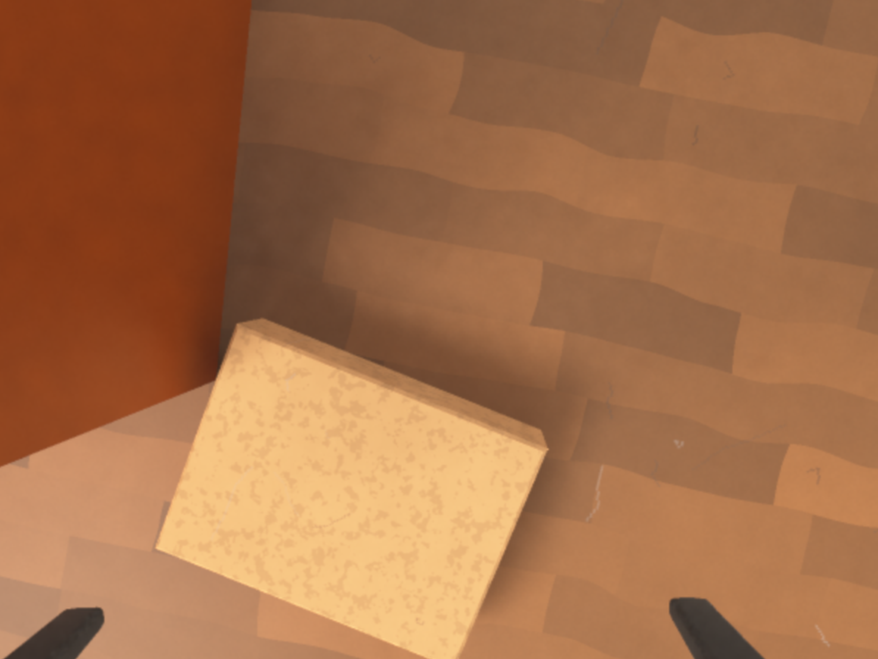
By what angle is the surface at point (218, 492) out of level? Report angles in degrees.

0

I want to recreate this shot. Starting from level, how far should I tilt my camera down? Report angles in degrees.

84

